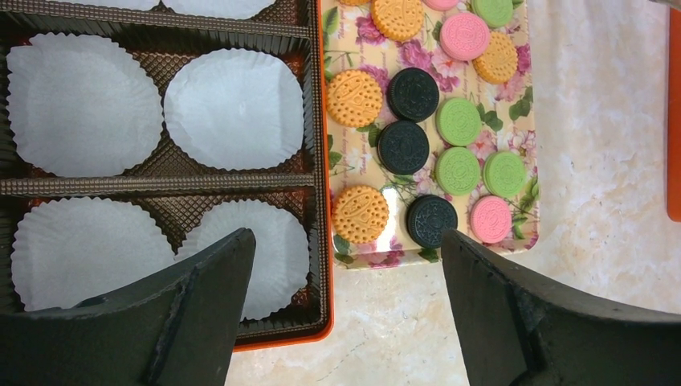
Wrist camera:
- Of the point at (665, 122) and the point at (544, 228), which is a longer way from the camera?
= point at (665, 122)
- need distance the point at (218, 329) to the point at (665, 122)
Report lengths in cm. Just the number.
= 53.1
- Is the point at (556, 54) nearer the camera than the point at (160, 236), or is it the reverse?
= point at (160, 236)
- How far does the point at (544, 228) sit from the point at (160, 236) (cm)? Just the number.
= 35.2
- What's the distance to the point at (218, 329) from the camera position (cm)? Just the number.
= 11.0
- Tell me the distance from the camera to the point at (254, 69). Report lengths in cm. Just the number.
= 26.8
